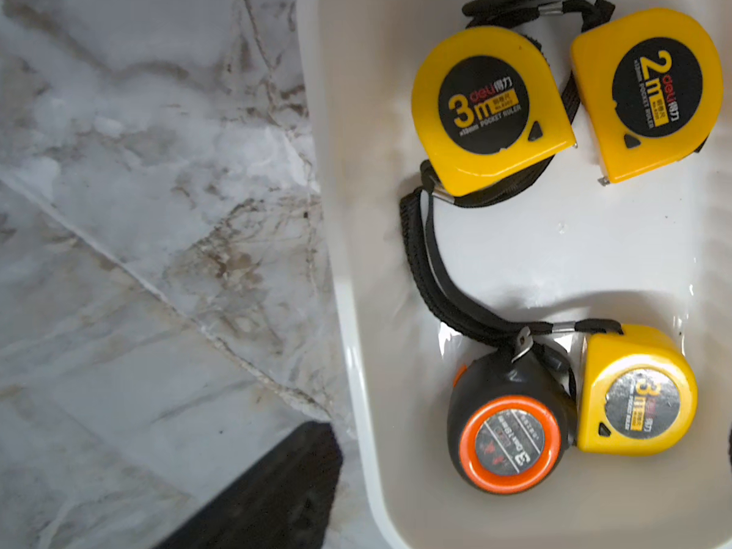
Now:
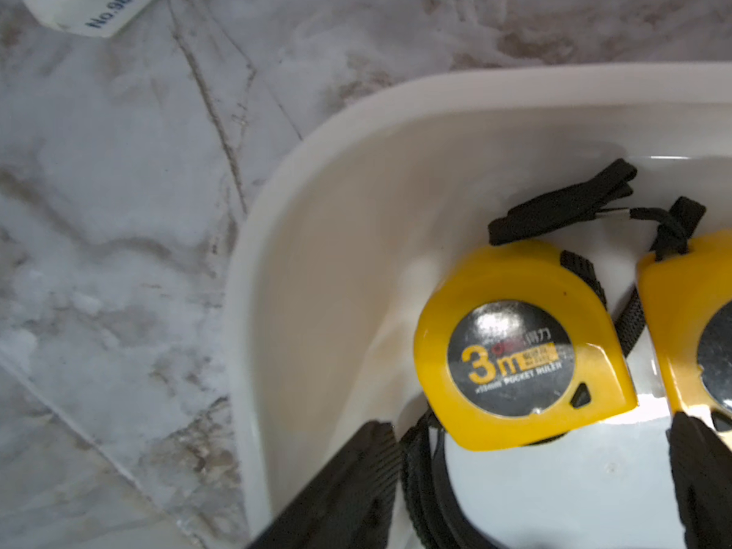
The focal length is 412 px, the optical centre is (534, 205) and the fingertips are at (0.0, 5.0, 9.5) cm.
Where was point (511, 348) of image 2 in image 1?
[484, 95]
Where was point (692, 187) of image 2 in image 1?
out of view
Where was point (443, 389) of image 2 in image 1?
[436, 134]
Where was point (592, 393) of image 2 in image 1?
[543, 129]
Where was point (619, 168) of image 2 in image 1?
out of view
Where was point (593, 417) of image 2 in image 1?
[545, 148]
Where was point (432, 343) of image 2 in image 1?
[427, 95]
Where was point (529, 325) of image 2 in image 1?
[496, 75]
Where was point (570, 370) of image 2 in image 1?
[527, 111]
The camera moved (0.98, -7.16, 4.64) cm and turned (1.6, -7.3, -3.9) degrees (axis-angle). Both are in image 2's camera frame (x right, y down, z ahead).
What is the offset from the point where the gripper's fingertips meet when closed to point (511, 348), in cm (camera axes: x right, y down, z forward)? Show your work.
In image 1: (484, 95)
Lens distortion: small
Corrected for the turn = (484, 95) rotated by (-1.6, 7.3, 3.9) degrees = (544, 107)
Disparity in y = 107 - 348 = -241 px
Pixels from centre = 107 - 205 = -98 px
Depth = (focal length · move down - pixels from centre · move ahead) / disparity = (412 · (-7.16) - (-98) · 4.64) / (-241) = (-2949.92 - (-454.72)) / (-241) = -2495.2 / (-241) = 10.4 cm
Right of the camera ≈ -0.6 cm
Down from the camera ≈ 3.4 cm
From the fingertips = (right, down, depth) - fingertips = (-0.6, 3.4, 10.4) - (0.0, 5.0, 9.5) = (-0.6, -1.6, 0.9) cm
Between the fingers? no
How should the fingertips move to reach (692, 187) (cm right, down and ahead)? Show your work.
In image 1: out of view, so can't triangulate
Depth by eye ≈ 12.7 cm
Right of the camera = (x - centre x) · depth / focal length = (692 - 534) · 12.7 / 412 = 4.9 cm
Down from the camera = (y - centre y) · depth / focal length = (187 - 205) · 12.7 / 412 = -0.6 cm
From the fingertips = (right, down, depth) - fingertips = (4.9, -0.6, 12.7) - (0.0, 5.0, 9.5) = (4.9, -5.6, 3.2) cm
Between the fingers? no
